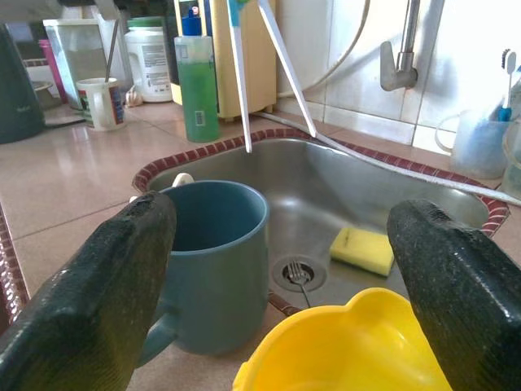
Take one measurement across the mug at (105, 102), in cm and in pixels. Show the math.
True span ≈ 7.3 cm
Edge pixels: (82, 107), (120, 100)
Span in the image = sqrt((120 - 82)^2 + (107 - 100)^2) = 39 px
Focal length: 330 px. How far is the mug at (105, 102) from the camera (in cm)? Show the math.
Depth = focal length * true span / span in the image = 330 * 7.3 / 39 = 61.8 cm
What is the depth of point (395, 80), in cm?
48.1
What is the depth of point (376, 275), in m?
0.501
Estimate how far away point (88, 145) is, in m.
0.588
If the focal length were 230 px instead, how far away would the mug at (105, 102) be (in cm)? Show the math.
Depth = focal length * true span / span in the image = 230 * 7.3 / 39 = 43.1 cm
